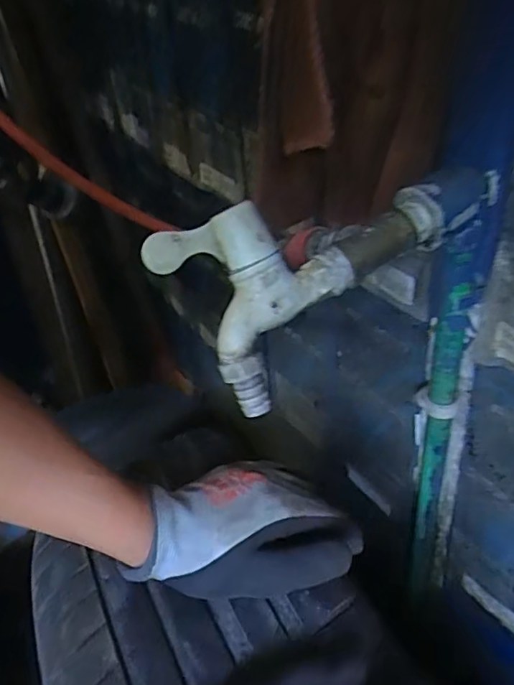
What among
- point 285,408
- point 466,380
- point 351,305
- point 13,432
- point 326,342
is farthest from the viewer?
point 285,408

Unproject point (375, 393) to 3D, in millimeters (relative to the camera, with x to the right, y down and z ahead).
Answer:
(116, 50, 524)

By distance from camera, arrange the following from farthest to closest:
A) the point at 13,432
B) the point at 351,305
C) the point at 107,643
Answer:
the point at 351,305, the point at 107,643, the point at 13,432

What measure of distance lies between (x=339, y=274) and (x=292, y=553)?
20.2cm

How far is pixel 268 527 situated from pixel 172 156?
1.601 ft

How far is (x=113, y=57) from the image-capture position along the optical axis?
27.03 inches

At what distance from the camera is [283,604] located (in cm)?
37.1

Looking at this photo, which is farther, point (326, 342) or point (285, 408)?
point (285, 408)

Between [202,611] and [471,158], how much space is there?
341 mm

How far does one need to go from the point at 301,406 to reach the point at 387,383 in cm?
20.2

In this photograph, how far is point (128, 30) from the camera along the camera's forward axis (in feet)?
2.041

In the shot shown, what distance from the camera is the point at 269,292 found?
263mm

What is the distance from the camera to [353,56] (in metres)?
0.250

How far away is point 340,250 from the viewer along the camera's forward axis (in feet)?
0.923

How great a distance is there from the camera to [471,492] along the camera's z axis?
0.472m

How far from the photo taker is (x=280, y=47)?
12.00 inches

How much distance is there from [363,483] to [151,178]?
505 mm

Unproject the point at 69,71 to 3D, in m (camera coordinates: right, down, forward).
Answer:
(-0.283, -0.409, 0.811)

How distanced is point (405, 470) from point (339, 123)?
37.5 centimetres

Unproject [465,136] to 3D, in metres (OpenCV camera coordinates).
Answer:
(0.119, -0.117, 0.306)

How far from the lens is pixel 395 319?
1.454 feet

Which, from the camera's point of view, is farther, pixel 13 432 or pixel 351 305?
pixel 351 305

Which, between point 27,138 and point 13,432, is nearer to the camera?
point 13,432
